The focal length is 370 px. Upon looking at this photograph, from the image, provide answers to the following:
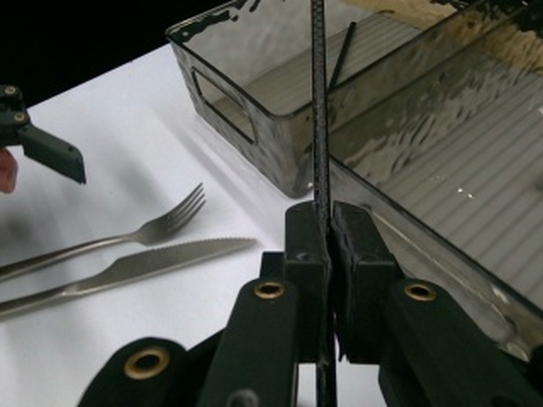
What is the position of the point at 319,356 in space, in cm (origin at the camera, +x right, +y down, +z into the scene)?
(1.0, 3.1, 7.5)

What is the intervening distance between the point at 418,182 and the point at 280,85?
6.54 inches

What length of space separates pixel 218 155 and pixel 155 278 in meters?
0.115

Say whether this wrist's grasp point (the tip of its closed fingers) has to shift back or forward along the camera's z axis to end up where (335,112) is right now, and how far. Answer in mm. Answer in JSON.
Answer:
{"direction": "forward", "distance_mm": 112}

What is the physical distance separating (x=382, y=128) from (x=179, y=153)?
0.581ft

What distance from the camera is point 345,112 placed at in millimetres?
230

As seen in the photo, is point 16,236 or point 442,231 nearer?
point 442,231

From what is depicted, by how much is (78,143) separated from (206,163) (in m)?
0.135

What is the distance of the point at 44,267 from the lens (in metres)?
0.266

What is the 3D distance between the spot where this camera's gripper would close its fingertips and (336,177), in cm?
7.9

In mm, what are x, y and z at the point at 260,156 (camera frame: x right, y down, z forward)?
(-8, -33, 266)

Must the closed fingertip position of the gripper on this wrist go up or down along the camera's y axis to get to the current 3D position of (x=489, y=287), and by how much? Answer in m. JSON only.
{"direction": "down", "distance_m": 0.025}

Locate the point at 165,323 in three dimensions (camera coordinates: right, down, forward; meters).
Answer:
(-0.064, 0.072, 0.225)

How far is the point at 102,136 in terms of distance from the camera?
13.83 inches

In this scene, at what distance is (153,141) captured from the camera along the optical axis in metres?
0.335

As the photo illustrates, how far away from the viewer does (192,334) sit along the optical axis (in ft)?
0.712

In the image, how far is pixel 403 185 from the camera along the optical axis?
25.6 centimetres

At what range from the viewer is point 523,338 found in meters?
0.134

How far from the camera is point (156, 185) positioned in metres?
0.299

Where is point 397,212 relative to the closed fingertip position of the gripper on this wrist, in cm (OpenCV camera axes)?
(4.1, -0.3, 4.4)

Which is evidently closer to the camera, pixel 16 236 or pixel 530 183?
pixel 530 183

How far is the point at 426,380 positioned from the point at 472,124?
28.2cm

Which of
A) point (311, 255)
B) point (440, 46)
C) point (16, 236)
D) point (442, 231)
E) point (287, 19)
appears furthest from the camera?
point (287, 19)

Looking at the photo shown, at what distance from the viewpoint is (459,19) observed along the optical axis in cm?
25.1

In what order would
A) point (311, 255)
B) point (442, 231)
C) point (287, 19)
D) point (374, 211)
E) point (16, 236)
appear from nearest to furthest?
point (311, 255), point (374, 211), point (442, 231), point (16, 236), point (287, 19)

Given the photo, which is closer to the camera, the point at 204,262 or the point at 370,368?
the point at 370,368

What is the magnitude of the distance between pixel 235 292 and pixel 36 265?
0.483 feet
